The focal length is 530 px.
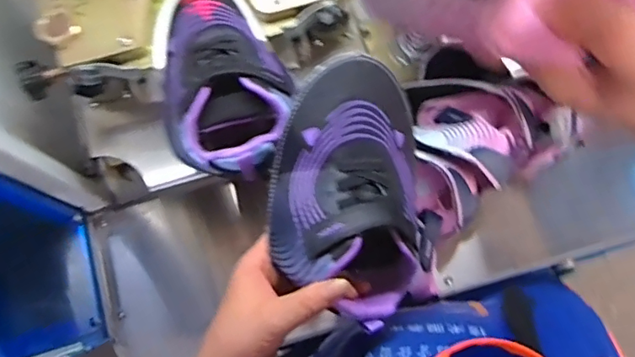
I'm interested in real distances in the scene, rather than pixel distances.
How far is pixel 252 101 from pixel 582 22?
0.947 feet

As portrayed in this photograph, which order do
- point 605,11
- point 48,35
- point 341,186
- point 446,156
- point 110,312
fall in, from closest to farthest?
point 605,11 < point 341,186 < point 48,35 < point 446,156 < point 110,312

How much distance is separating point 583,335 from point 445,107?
0.290m

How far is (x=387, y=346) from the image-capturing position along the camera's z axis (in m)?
0.418

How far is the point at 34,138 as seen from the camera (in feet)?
1.906

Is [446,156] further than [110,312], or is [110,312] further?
[110,312]

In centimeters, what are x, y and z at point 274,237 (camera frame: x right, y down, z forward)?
(-3.4, 4.6, 41.1)

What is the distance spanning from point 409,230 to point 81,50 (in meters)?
0.330

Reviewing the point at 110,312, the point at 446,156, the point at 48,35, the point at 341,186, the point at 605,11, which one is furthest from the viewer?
the point at 110,312

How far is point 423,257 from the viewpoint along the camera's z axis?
1.884 ft

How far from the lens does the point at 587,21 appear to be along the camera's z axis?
0.673 feet

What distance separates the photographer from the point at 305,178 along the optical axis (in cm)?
40.7

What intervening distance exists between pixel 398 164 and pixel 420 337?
0.141 metres

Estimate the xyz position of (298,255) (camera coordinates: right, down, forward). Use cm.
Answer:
(-1.4, 5.8, 39.7)

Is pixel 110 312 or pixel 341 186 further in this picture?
pixel 110 312

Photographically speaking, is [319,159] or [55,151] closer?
[319,159]

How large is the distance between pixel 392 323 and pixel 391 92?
0.197 metres

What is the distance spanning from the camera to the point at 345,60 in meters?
0.409

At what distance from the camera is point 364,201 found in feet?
1.329

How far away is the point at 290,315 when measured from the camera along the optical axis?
377mm

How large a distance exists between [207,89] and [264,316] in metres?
0.187

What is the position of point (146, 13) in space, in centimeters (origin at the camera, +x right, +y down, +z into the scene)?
(-15.9, -15.3, 49.1)

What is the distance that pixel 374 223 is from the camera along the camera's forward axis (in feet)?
1.271
